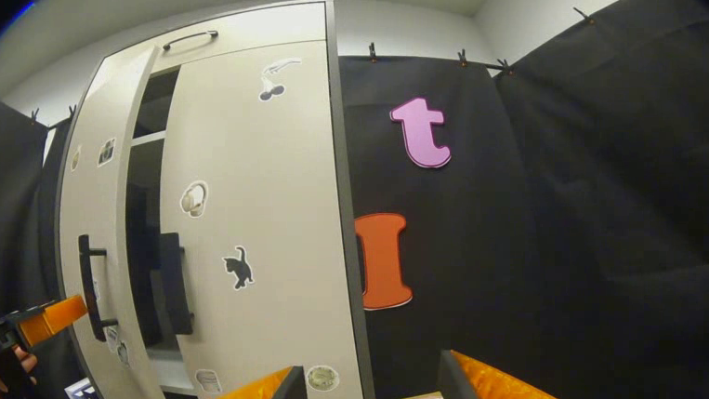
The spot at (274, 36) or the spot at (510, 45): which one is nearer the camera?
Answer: Of the spot at (274, 36) and the spot at (510, 45), the one in front from the camera's view is the spot at (274, 36).
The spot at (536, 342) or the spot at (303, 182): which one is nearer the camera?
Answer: Of the spot at (536, 342) and the spot at (303, 182), the one in front from the camera's view is the spot at (303, 182).
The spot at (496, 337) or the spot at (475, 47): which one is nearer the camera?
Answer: Of the spot at (496, 337) and the spot at (475, 47), the one in front from the camera's view is the spot at (496, 337).
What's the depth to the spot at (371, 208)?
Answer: The spot at (371, 208) lies at roughly 85.0cm from the camera.
